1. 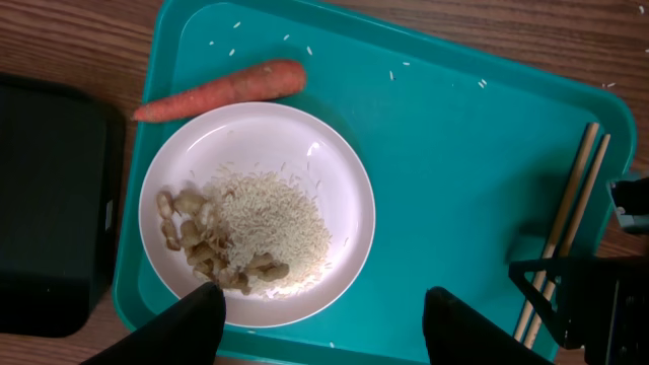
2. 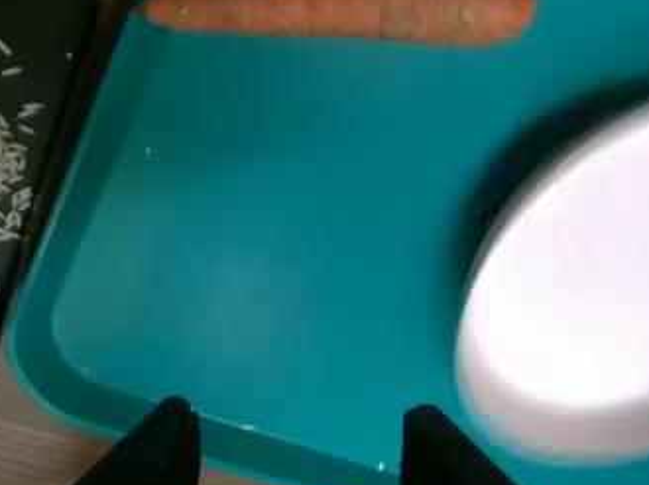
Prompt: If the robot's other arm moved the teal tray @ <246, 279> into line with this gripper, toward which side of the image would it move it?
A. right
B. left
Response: A.

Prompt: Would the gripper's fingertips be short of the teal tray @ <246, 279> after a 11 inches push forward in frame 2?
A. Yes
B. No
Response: B.

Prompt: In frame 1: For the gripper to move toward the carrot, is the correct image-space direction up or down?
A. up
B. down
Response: A.

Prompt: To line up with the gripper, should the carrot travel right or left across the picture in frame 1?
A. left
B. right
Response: B.

